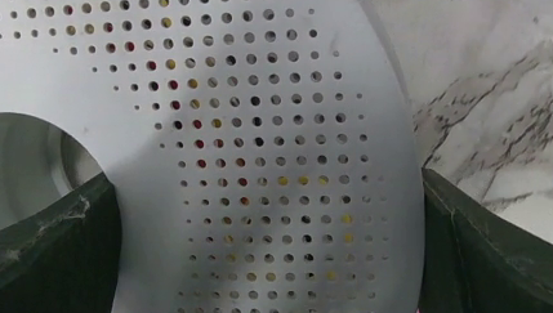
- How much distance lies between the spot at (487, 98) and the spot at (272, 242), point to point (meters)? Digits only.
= 0.101
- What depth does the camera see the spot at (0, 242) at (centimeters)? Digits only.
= 9.7
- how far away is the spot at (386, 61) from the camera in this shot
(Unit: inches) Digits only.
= 4.1
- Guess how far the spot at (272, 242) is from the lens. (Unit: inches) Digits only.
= 4.6
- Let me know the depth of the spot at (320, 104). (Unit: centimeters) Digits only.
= 10.9
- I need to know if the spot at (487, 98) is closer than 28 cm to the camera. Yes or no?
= yes
